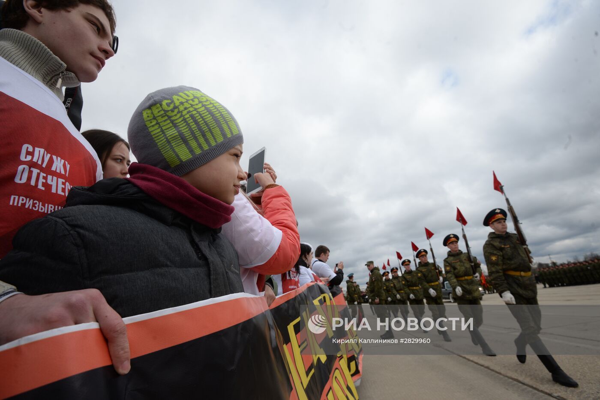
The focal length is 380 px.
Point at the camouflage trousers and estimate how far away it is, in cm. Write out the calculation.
Location: (527, 317)
Endpoints: (517, 294), (535, 341)
Size in pixels = sqrt((535 - 517)^2 + (341 - 294)^2) = 50 px
Actual size ≈ 43.1 cm
Depth = focal length * actual size / size in pixels = 380 * 43.1 / 50 = 327.6 cm
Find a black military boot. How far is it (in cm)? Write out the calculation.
Location: (553, 365)
Endpoints: (532, 342), (571, 386)
Size in pixels = sqrt((571 - 532)^2 + (386 - 342)^2) = 59 px
Actual size ≈ 42.5 cm
Depth = focal length * actual size / size in pixels = 380 * 42.5 / 59 = 273.7 cm
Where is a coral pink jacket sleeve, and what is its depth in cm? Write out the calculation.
Location: (287, 228)
Endpoints: (279, 186), (281, 273)
Size in pixels = sqrt((281 - 279)^2 + (273 - 186)^2) = 87 px
Actual size ≈ 33.3 cm
Depth = focal length * actual size / size in pixels = 380 * 33.3 / 87 = 145.4 cm
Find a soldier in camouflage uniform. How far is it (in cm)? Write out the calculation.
Location: (518, 291)
Endpoints: (490, 212), (562, 385)
Size in pixels = sqrt((562 - 490)^2 + (385 - 212)^2) = 187 px
Actual size ≈ 172.1 cm
Depth = focal length * actual size / size in pixels = 380 * 172.1 / 187 = 349.7 cm
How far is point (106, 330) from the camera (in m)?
0.772
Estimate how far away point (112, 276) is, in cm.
86.1
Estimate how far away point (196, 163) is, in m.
1.167
